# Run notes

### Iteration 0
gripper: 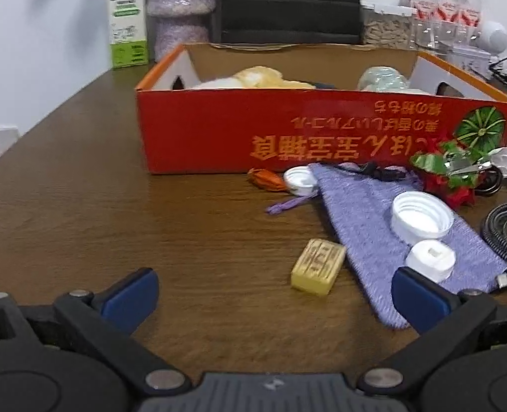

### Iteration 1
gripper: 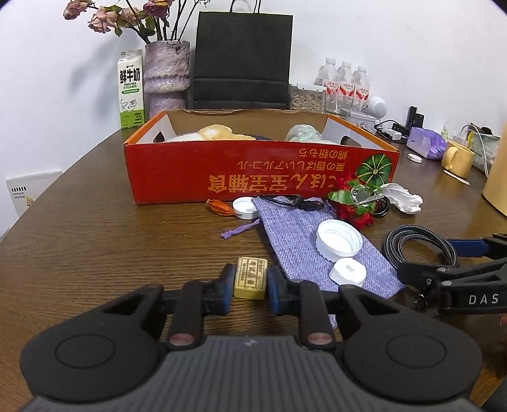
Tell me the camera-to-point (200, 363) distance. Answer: 4.9 cm
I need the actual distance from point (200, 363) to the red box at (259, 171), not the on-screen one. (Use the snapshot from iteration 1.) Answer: 21.0 cm
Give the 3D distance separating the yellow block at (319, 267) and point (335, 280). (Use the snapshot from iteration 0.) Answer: 1.6 cm
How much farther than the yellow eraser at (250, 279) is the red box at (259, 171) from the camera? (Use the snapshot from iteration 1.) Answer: 8.7 cm
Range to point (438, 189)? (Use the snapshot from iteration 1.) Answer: 35.4 cm
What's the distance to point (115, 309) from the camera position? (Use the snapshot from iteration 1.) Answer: 7.3 cm
